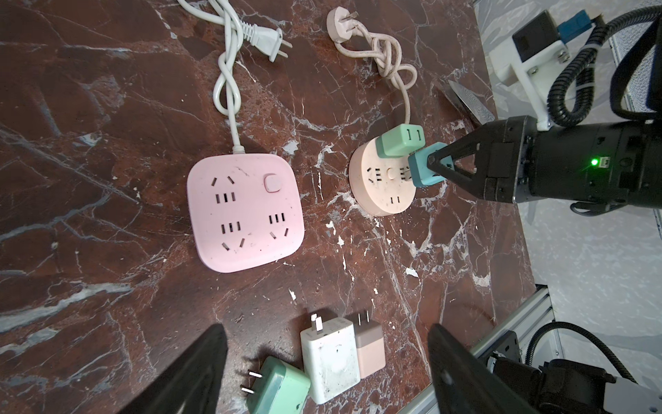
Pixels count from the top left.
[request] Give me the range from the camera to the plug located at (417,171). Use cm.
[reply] 30.1 centimetres
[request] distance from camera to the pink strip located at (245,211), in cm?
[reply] 21.2 centimetres
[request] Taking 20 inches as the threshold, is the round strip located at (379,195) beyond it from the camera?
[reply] nope
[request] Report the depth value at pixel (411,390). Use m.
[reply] 0.320 metres
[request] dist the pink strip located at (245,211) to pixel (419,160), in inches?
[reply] 8.6 inches
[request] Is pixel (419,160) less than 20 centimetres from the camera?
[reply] nope
